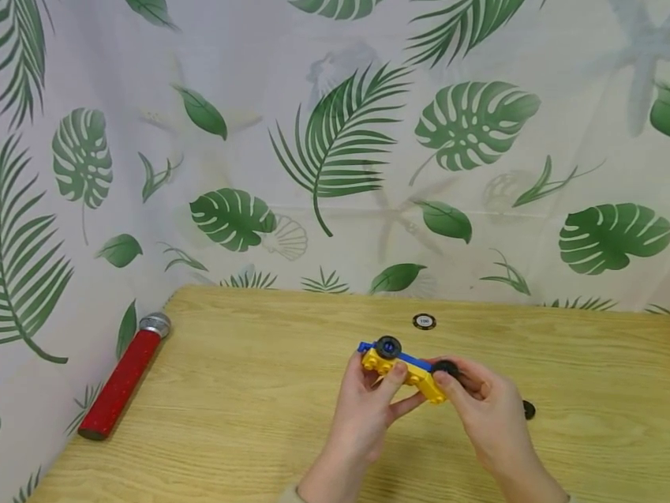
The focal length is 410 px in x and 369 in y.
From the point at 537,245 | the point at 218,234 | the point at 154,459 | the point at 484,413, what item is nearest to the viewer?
the point at 484,413

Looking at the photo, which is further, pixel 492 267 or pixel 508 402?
pixel 492 267

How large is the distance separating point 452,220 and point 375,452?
0.40 metres

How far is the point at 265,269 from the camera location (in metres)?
0.77

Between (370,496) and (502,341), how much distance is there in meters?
0.34

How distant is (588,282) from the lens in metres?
0.68

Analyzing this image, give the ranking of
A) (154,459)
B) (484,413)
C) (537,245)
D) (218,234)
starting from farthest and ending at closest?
(218,234) → (537,245) → (154,459) → (484,413)

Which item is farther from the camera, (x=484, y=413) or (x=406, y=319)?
(x=406, y=319)

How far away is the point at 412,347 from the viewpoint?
65.7 centimetres

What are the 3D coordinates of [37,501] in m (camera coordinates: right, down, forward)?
(-0.361, 0.337, 0.486)

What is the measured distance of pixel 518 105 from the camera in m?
0.51

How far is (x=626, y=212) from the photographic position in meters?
0.58

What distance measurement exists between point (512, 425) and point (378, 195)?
392mm

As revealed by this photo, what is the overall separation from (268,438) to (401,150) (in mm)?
472

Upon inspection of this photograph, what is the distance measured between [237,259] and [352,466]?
19.06 inches

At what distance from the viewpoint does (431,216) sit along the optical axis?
2.113 feet

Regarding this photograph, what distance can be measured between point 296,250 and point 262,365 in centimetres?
22.4

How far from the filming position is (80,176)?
0.51 metres

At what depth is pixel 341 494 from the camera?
14.36 inches

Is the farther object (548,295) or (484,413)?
(548,295)

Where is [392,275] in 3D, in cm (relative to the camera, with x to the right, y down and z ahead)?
(10.2, 4.7, 73.0)

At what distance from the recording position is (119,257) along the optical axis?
61.6cm

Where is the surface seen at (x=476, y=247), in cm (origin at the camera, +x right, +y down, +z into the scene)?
(23.2, -0.8, 67.2)
